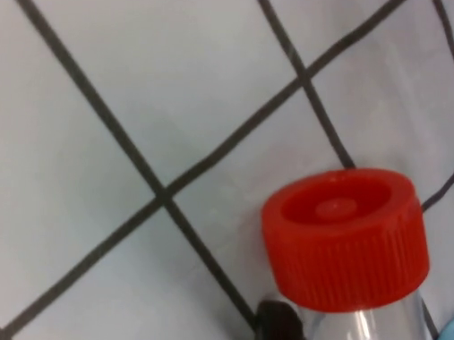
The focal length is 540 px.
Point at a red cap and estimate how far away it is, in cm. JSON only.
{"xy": [346, 243], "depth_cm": 10.2}
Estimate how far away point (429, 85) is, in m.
0.144
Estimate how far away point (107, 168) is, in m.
0.109
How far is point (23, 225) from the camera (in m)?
0.104
